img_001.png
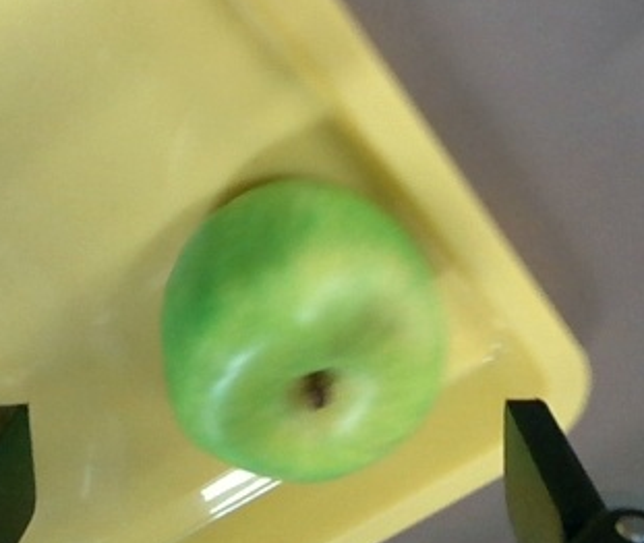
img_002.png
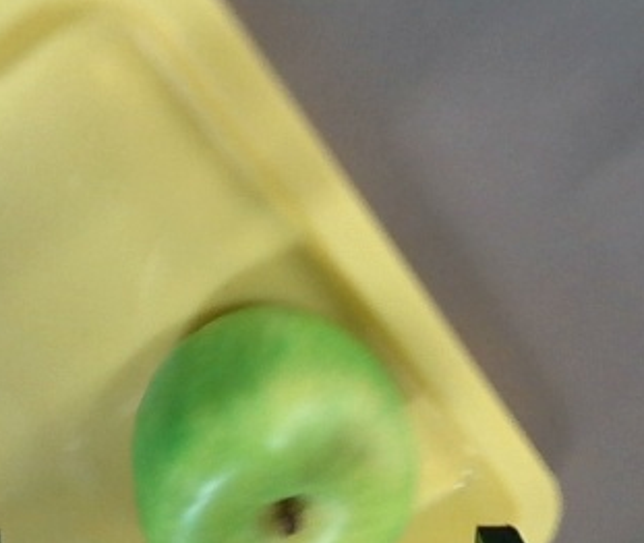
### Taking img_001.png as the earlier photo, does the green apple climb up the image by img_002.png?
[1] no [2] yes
[1] no

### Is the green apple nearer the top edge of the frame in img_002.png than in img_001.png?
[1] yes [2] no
[2] no

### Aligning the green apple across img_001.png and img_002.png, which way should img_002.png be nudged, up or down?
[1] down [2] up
[2] up

